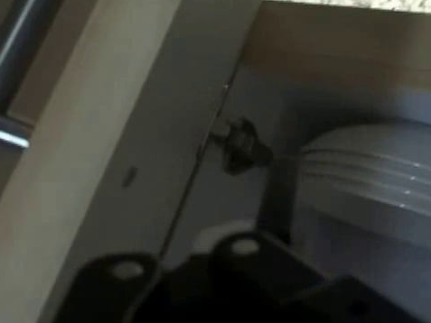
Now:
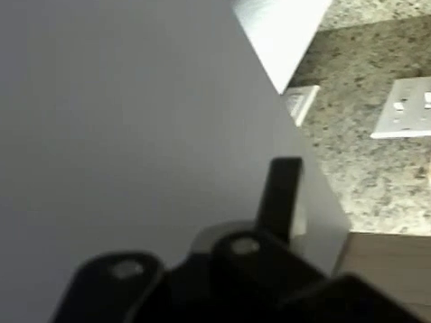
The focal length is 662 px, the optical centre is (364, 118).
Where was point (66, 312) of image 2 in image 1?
on the gripper
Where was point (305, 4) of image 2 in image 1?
out of view
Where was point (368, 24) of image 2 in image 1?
out of view
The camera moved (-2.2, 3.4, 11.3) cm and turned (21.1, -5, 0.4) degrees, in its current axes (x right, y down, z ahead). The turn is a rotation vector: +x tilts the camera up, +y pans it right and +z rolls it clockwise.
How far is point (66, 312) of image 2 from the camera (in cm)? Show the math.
Same point in image 1: it moves with the camera, so can't triangulate
Estimated depth ~ 9.7 cm
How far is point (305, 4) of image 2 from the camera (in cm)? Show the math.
Same point in image 1: out of view, so can't triangulate
Estimated depth ~ 105.7 cm
